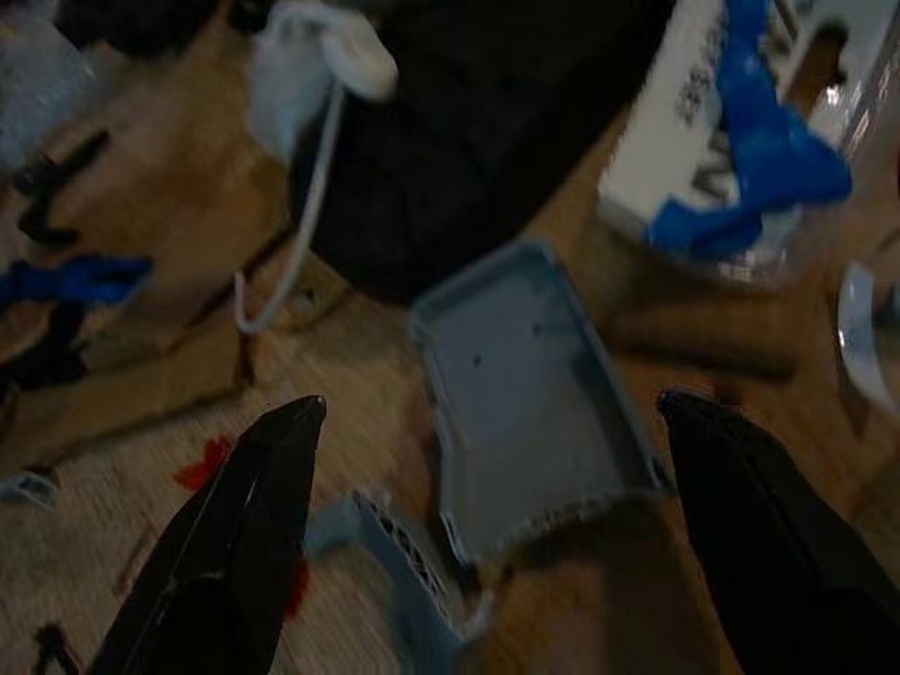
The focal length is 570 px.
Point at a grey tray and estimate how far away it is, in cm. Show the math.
Pixel: (528, 393)
Endpoints: (436, 427), (610, 358)
Apparent size = √((610 - 436)² + (427 - 358)²) = 187 px
Physical size ≈ 4.8 cm
Depth = focal length · physical size / apparent size = 570 · 4.8 / 187 = 14.6 cm
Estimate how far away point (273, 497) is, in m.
0.082
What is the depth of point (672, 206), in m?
0.134
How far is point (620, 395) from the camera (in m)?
0.128
